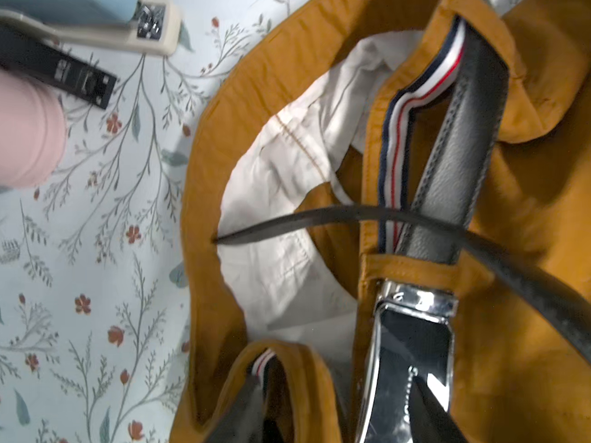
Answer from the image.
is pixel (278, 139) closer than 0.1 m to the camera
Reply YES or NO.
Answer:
NO.
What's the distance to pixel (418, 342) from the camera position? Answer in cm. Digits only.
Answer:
13.1
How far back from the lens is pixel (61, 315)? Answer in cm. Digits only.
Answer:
29.5
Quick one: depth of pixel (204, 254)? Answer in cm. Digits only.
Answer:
20.7
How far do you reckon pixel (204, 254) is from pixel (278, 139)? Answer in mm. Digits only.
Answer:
89
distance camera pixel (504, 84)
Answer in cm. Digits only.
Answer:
12.8
